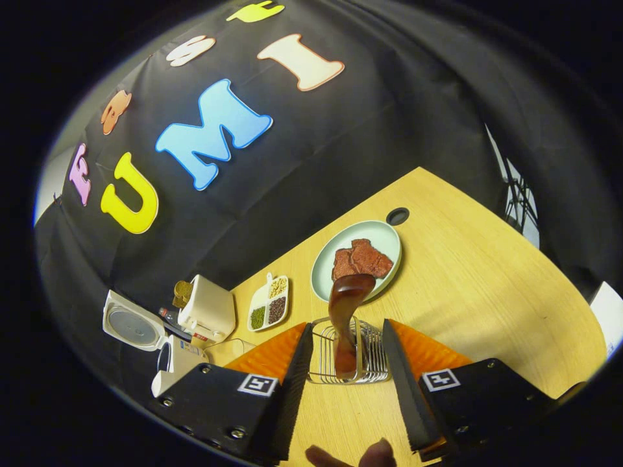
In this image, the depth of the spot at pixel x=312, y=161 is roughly 59 cm.
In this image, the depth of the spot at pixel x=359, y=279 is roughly 11 cm.
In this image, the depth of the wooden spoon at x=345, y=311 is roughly 13 cm.
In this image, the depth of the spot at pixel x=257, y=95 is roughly 47 cm.
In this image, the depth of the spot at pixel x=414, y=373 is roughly 7 cm.
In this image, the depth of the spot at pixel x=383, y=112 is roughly 48 cm.
